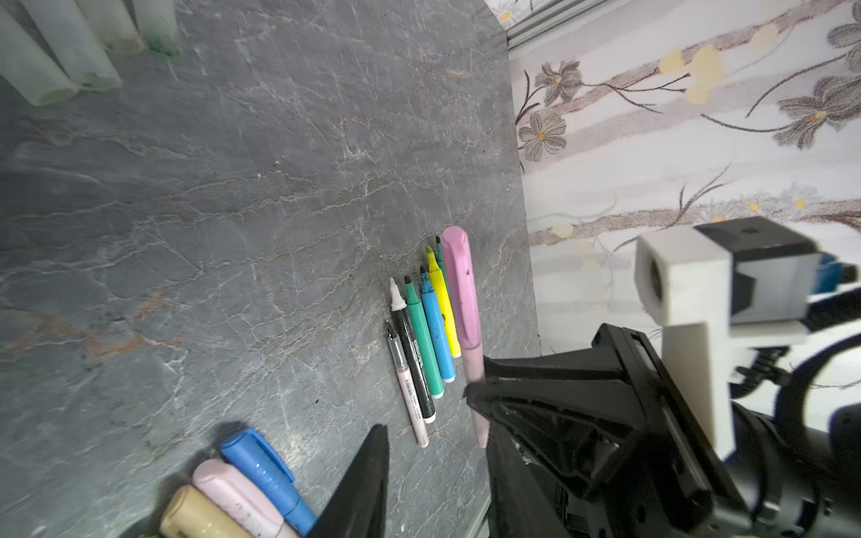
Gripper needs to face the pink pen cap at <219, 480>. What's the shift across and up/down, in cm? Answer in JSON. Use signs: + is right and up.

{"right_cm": -10.7, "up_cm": -6.6}

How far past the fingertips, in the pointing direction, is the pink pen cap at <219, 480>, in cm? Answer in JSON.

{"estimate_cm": 2.7}

